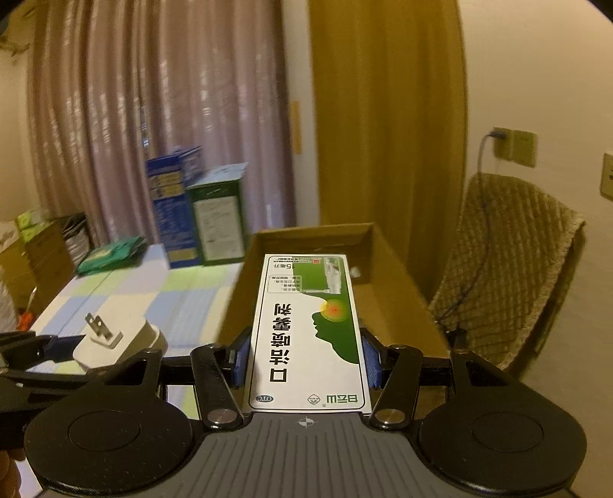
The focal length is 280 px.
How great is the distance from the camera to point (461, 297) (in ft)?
2.612

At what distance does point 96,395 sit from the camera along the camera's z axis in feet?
0.174

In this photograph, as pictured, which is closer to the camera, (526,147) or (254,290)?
(254,290)

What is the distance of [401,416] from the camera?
57 millimetres

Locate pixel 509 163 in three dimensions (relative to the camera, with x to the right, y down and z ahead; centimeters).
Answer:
(56.2, -27.9, 60.8)

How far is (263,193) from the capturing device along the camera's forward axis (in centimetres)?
158.4

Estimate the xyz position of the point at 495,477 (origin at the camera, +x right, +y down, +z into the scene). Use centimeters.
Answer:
(3.4, 3.8, 3.2)

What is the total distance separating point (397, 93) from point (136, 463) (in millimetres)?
895

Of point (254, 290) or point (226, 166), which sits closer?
point (254, 290)

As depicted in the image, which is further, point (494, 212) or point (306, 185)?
point (306, 185)

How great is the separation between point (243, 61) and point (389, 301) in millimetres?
1477

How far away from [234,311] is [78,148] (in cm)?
177.2

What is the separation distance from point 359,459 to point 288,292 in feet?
0.341

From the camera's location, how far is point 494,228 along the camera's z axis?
65.0cm

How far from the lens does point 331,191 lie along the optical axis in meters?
0.808

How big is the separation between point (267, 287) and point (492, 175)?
0.781m

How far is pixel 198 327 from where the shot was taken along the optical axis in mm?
480

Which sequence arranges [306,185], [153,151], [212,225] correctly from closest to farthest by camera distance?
[212,225]
[306,185]
[153,151]

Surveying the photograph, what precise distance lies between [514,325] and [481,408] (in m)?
0.703

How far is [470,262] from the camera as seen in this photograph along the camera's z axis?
0.761 meters

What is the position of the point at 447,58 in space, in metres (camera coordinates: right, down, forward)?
(0.443, -0.645, 0.641)

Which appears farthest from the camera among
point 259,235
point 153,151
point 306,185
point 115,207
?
point 115,207

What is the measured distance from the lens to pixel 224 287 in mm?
595
